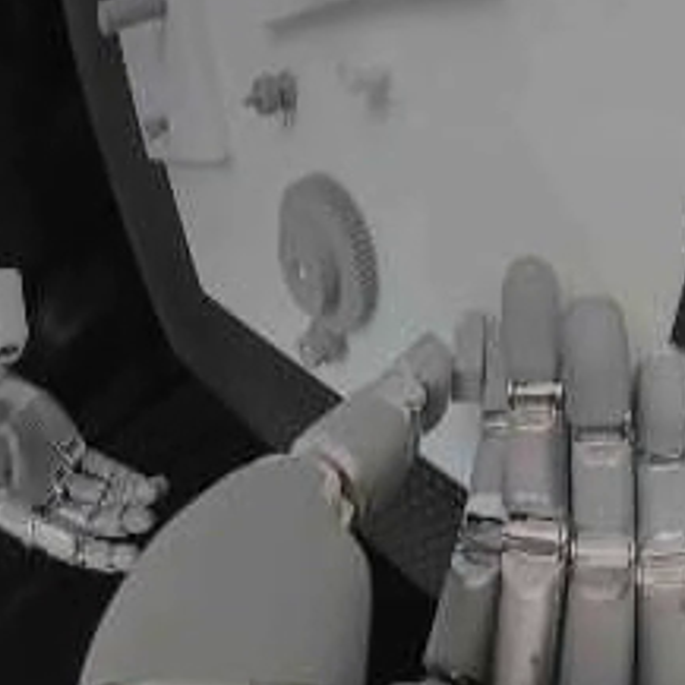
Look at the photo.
**Question:** distance from pixel [632, 333] to pixel [317, 83]?
[A] 9.7 in [B] 1.7 in [C] 3.0 in [D] 5.4 in
**Answer:** D

**Question:** distance from pixel [74, 146] to pixel [494, 118]?
[A] 102.8 in [B] 31.4 in [C] 56.8 in
**Answer:** B

**Question:** distance from pixel [342, 11] to pixel [146, 55]?
[A] 12.5 in [B] 7.6 in
**Answer:** B

**Question:** What's the range from the camera to pixel [516, 560]?
[A] 6.8 in [B] 3.4 in [C] 13.5 in
**Answer:** B

**Question:** checking depth order, pixel [317, 83] or pixel [494, 118] nearer the camera?
[A] pixel [317, 83] [B] pixel [494, 118]
**Answer:** B

